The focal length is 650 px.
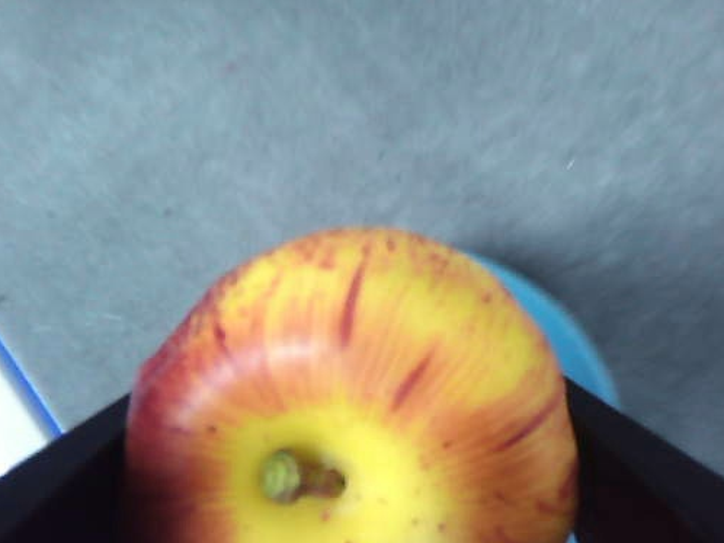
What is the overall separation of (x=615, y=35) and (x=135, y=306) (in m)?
0.231

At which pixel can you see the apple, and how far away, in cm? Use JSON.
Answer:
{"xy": [351, 417], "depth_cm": 8.6}

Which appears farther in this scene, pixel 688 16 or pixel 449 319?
pixel 688 16

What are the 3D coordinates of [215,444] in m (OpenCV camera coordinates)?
(-0.019, 0.023, 0.088)

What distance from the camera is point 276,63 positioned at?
0.283 meters

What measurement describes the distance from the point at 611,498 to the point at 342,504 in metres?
0.038

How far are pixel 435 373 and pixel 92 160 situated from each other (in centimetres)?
24.4

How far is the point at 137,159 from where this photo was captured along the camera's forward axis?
28.2 cm

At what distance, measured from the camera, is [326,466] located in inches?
3.52

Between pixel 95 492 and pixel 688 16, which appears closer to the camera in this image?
pixel 95 492

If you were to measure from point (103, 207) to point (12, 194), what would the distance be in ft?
0.138

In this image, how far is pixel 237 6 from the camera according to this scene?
0.943ft

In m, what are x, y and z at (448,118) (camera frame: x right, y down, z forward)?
(0.037, -0.065, 0.275)

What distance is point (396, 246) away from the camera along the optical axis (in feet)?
0.305

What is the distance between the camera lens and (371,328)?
3.33 inches

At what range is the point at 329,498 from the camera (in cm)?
9.0

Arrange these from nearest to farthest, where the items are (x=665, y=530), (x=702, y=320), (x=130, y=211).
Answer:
(x=665, y=530), (x=702, y=320), (x=130, y=211)

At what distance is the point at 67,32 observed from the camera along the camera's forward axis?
0.291 m
